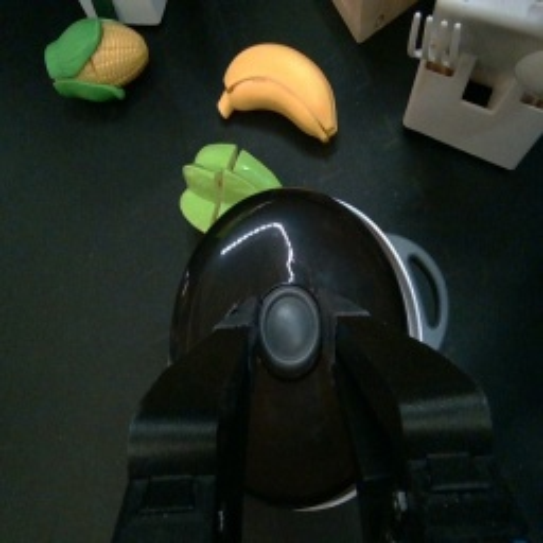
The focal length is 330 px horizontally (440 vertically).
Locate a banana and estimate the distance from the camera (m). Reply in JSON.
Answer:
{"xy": [283, 90], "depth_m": 0.223}

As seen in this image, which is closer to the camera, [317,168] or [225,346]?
[225,346]

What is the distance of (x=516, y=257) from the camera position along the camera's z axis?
196 mm

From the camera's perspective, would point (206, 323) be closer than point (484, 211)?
Yes

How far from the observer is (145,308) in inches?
8.92

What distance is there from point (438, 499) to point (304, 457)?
0.07 metres

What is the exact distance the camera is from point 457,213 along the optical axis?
0.21 meters

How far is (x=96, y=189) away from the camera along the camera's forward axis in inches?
10.09

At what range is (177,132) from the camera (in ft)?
0.84

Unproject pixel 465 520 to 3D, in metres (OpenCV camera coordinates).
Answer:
(0.037, 0.037, 0.064)

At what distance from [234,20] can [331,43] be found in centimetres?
8.4

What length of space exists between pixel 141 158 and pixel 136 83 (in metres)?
0.06

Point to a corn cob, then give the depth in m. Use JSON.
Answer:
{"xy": [98, 56], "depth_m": 0.246}

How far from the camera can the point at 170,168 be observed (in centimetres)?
25.0

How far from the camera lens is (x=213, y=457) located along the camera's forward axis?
0.07m

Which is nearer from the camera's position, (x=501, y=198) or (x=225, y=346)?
(x=225, y=346)

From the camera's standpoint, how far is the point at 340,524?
7.02 inches

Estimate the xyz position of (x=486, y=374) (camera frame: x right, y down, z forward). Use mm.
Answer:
(119, 44, 184)

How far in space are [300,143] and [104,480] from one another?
8.20 inches

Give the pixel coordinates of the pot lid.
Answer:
(287, 276)

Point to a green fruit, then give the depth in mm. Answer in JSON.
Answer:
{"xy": [221, 179], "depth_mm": 202}
